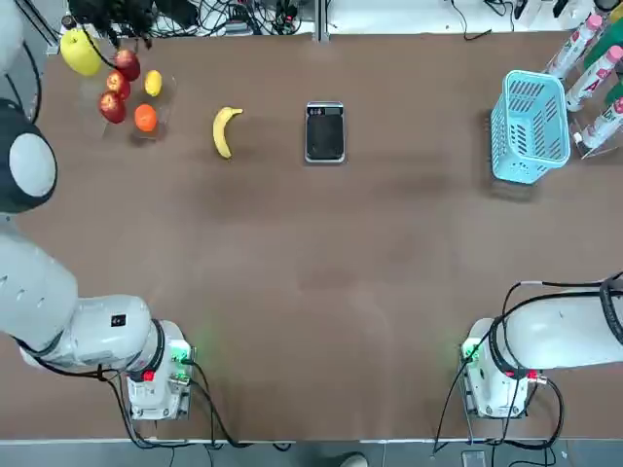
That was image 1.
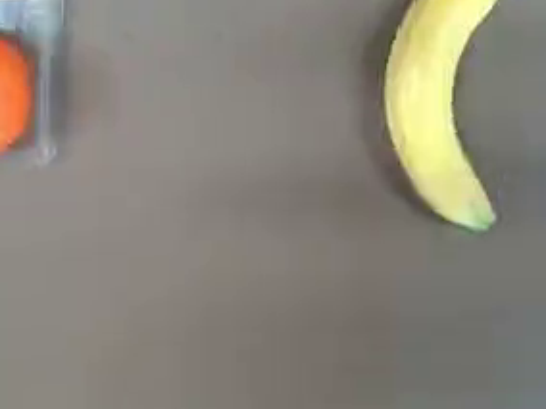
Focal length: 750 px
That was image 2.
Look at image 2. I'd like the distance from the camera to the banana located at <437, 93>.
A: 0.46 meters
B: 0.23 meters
A
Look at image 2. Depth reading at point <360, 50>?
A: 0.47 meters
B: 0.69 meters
A
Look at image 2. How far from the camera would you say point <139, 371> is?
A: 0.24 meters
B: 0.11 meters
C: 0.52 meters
C
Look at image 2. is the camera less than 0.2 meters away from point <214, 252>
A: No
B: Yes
A
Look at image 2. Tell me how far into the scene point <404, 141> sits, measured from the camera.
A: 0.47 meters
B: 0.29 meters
A
